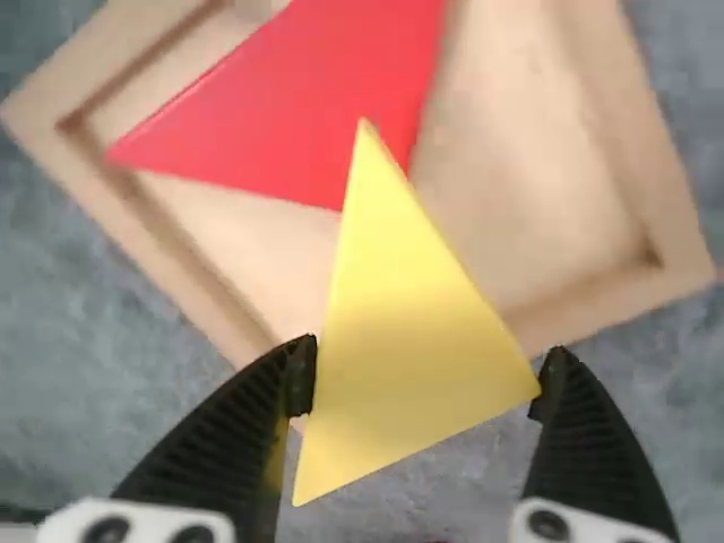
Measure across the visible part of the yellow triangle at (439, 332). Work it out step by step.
Physical size ≈ 4.1 cm
Opposite edges: (328, 312), (518, 346)
Size in the image = √((518 - 328)² + (346 - 312)²) = 193 px
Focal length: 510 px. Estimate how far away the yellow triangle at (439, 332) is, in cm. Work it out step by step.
Distance from the camera = focal length · physical size / size in the image = 510 · 4.1 / 193 = 10.8 cm
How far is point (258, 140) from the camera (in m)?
0.118
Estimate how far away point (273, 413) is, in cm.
9.9
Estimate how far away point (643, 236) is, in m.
0.130
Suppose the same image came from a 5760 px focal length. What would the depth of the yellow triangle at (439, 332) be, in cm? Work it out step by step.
Distance from the camera = focal length · physical size / size in the image = 5760 · 4.1 / 193 = 122.4 cm
